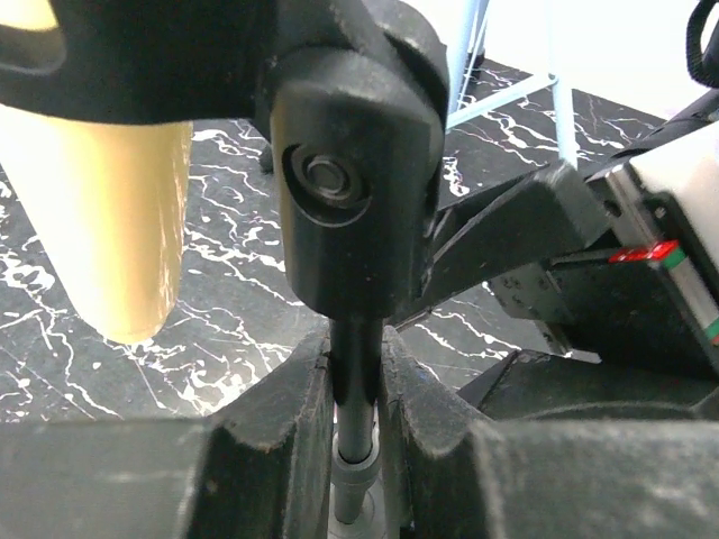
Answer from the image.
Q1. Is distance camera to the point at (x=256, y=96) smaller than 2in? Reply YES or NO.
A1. NO

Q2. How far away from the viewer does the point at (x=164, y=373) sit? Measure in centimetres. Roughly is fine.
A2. It's roughly 35cm from the lens.

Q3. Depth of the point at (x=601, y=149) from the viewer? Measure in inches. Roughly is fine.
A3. The depth is 21in.

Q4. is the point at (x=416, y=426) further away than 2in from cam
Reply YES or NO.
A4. YES

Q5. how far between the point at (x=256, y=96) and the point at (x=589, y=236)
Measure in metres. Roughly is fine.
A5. approx 0.09m

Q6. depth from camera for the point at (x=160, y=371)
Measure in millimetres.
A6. Roughly 352mm.

